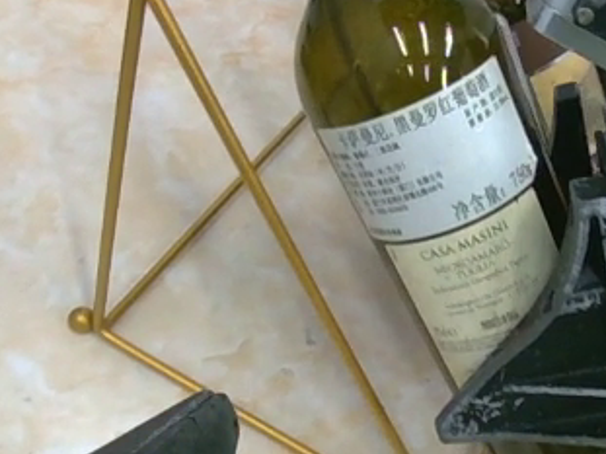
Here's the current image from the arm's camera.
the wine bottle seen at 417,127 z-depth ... 27.3 cm
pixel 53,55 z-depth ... 53.6 cm
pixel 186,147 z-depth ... 51.8 cm
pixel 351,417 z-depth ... 42.7 cm
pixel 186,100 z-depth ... 54.3 cm
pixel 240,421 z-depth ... 41.1 cm
